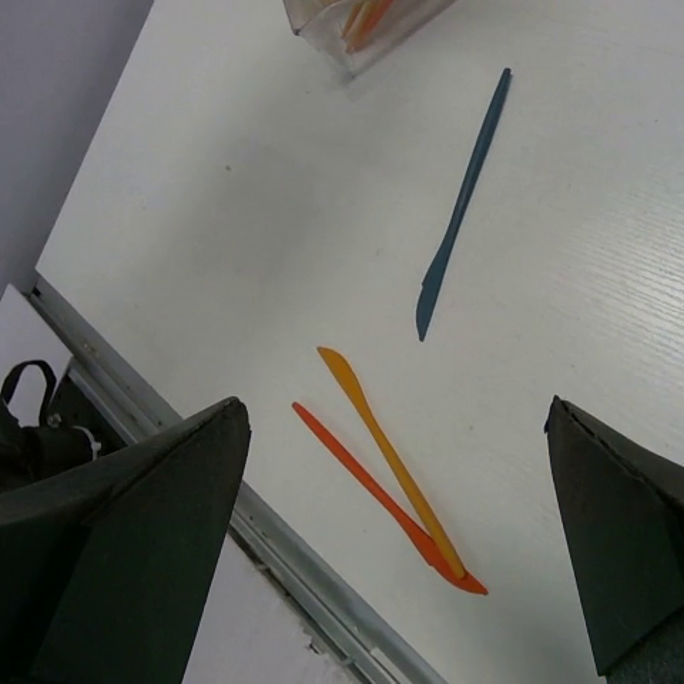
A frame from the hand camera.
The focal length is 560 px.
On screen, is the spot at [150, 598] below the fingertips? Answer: Yes
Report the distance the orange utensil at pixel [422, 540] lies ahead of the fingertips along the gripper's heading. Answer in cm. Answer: Approximately 4.6 cm
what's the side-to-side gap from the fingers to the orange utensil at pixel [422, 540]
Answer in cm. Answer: 0.7 cm right
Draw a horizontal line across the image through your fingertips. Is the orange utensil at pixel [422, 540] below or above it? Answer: Below
